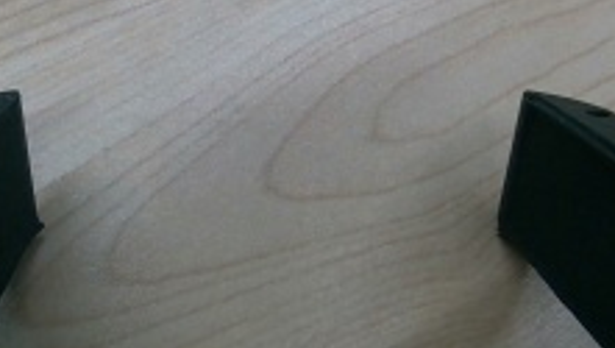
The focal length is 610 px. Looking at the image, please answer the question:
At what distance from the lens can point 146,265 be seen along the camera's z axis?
95 mm

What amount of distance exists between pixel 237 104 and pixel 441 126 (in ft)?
0.120

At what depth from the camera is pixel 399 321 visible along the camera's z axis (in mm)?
97

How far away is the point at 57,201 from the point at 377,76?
6.1 centimetres

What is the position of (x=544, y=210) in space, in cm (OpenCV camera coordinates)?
(3.3, 0.5, 8.9)

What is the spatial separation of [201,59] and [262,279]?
42mm

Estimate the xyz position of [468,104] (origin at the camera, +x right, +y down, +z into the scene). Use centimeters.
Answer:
(2.9, -1.3, 11.4)

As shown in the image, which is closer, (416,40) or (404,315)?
(404,315)

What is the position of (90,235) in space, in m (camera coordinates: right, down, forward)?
(-0.036, 0.010, 0.096)

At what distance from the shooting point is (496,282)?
0.102m

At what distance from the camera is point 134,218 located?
0.098m

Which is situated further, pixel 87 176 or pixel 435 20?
pixel 435 20

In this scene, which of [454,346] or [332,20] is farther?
[332,20]

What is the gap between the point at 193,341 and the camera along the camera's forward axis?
9.2 cm

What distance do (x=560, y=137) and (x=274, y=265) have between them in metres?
0.046

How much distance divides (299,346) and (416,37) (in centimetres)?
6.2

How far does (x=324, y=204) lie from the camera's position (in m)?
0.103

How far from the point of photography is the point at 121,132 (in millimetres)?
103

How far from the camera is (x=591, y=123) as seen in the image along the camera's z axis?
0.083 metres

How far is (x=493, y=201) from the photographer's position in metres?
0.107

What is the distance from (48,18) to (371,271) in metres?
0.076
